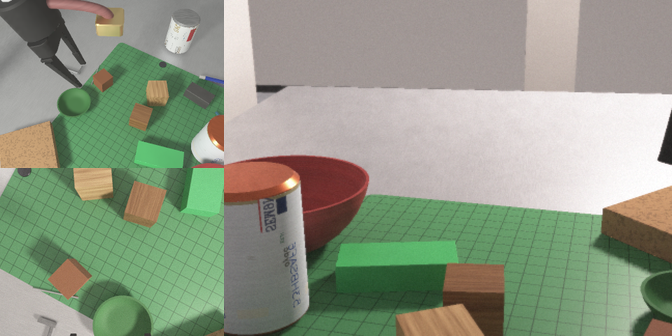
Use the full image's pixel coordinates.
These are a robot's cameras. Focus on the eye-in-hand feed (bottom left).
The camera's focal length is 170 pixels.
- depth to the cube located at x=144, y=204: 214 millimetres.
- depth to the bowl located at x=122, y=321: 247 millimetres.
- depth to the block located at x=70, y=278: 218 millimetres.
- depth to the hex key located at x=51, y=329: 249 millimetres.
